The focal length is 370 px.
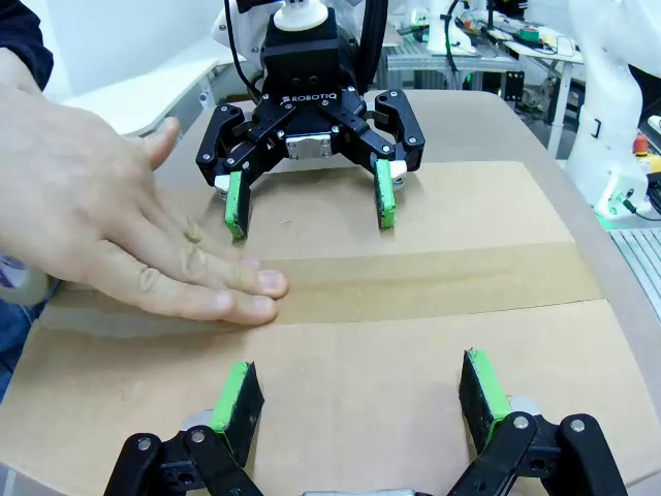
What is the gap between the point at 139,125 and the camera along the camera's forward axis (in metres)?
0.691

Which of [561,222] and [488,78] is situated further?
[488,78]

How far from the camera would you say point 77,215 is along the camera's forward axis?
0.415 feet

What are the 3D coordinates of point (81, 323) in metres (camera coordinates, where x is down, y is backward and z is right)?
(0.043, -0.190, -0.151)

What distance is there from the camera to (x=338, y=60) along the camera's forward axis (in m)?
0.224

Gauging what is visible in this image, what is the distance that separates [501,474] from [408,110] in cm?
22.1

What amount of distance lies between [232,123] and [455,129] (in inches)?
15.51

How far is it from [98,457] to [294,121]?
0.234 metres

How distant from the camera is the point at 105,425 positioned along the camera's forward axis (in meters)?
0.142

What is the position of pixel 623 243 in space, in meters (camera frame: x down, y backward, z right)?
(-0.018, -0.513, 0.511)

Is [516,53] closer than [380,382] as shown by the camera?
No

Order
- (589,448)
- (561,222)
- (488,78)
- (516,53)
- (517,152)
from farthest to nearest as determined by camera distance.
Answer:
(488,78) > (516,53) > (517,152) > (561,222) > (589,448)

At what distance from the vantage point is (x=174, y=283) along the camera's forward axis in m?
0.156

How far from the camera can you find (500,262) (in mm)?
196

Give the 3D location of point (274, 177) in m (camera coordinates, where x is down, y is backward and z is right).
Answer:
(-0.059, -0.284, -0.044)

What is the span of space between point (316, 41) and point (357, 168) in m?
0.102

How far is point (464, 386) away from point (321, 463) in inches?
2.49

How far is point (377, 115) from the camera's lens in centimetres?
25.8

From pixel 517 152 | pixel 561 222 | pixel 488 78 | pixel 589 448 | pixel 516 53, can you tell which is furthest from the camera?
pixel 488 78

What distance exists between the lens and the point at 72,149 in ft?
0.431

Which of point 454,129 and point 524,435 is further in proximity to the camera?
point 454,129

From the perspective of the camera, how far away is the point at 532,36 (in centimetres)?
132.8

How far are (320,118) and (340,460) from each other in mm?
208
